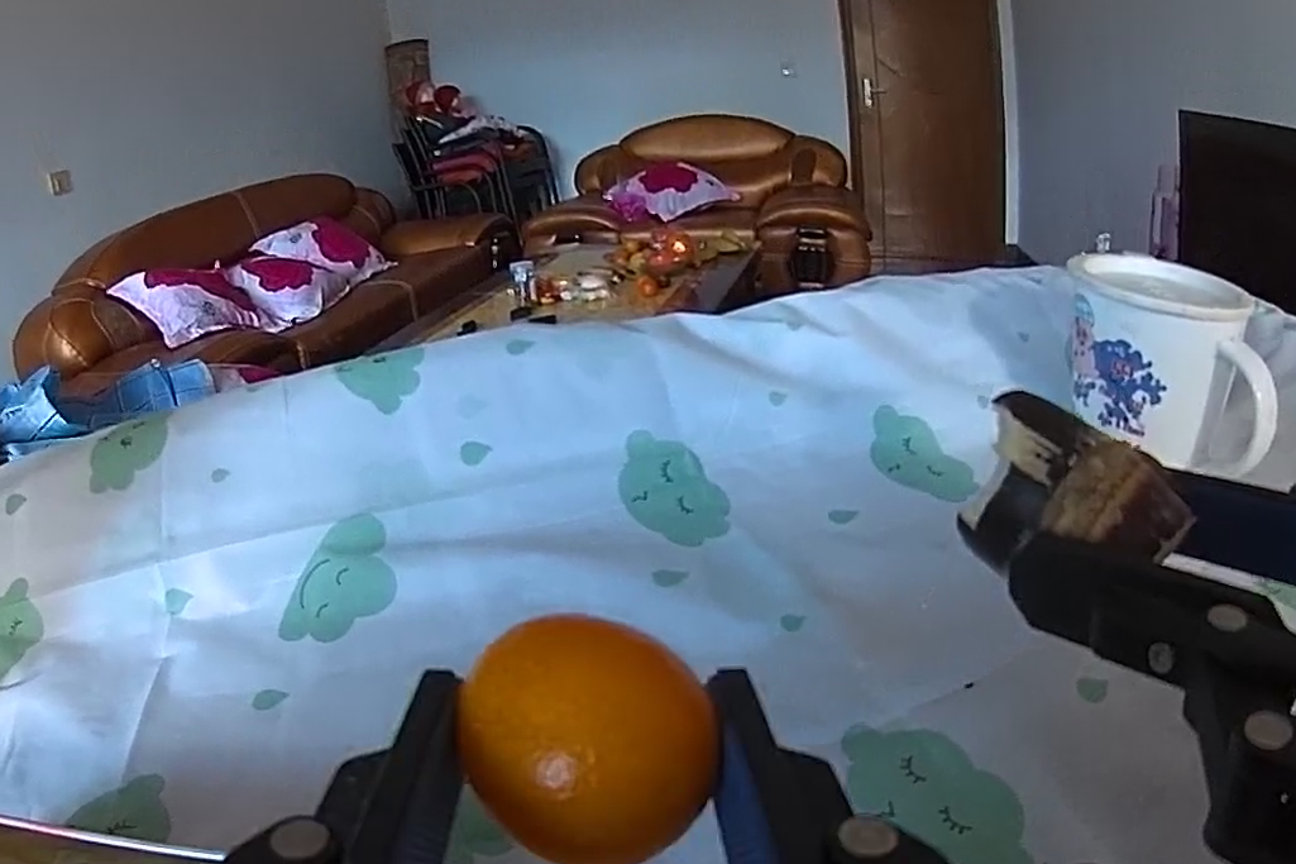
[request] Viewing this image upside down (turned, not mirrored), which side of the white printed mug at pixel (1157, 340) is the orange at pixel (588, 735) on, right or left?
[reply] right
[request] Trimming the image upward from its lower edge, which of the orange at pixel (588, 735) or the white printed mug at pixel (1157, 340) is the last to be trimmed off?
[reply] the white printed mug
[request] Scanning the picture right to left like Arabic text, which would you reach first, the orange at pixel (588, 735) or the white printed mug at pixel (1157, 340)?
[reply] the white printed mug
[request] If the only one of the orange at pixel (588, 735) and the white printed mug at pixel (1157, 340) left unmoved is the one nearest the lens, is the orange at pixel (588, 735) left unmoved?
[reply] yes
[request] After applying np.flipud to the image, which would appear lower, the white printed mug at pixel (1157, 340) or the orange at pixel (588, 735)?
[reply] the white printed mug
